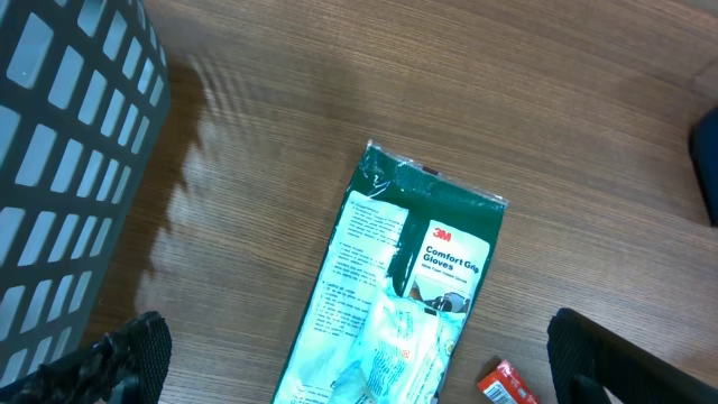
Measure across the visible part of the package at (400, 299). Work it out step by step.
Actual size: about 12.6 cm
Endpoints: (320, 271), (465, 322)
Apparent size = sqrt((465 - 320)^2 + (322 - 271)^2) = 154 px
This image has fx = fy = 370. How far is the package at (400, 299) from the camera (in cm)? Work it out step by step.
Depth = focal length * actual size / apparent size = 370 * 12.6 / 154 = 30.3 cm
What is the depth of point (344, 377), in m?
0.273
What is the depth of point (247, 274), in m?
0.295
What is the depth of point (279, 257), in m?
0.300
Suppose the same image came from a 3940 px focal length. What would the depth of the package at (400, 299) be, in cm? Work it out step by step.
Depth = focal length * actual size / apparent size = 3940 * 12.6 / 154 = 322.4 cm
